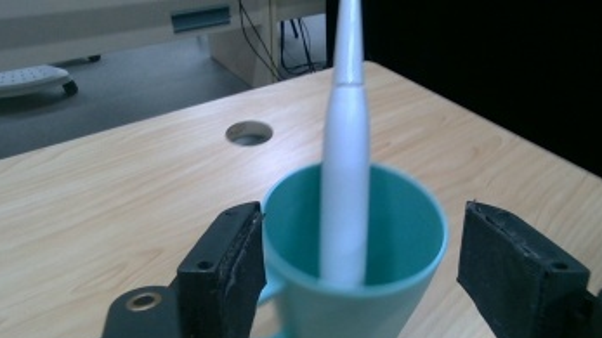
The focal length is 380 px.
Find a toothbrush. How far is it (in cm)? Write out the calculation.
Location: (346, 189)
Edges: (325, 143), (368, 143)
Apparent span = 368 - 325 = 43 px
True span ≈ 2.0 cm
Depth = focal length * true span / apparent span = 380 * 2.0 / 43 = 17.7 cm
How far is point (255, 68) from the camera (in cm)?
156.4
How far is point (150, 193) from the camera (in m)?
0.320
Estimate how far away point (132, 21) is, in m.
1.135
